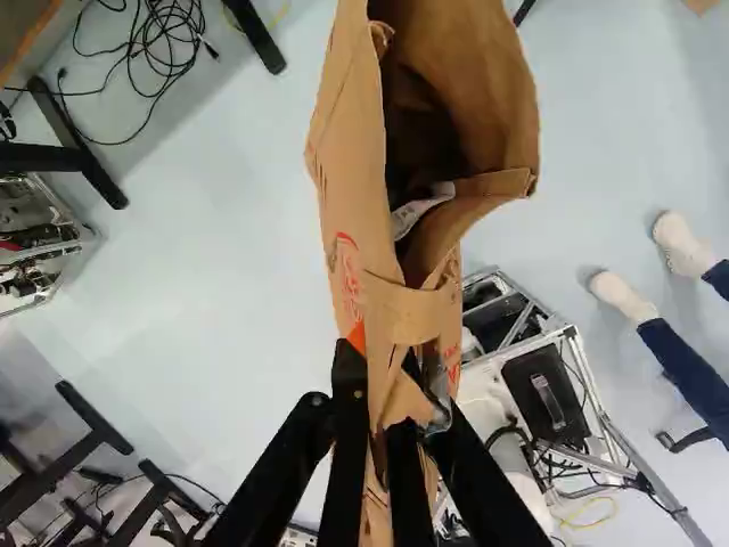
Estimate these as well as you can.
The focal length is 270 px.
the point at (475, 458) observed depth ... 0.10 m
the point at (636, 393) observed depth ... 1.24 m
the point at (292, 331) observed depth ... 1.30 m
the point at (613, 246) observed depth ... 1.05 m
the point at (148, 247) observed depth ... 1.22 m
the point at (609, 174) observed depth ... 0.97 m
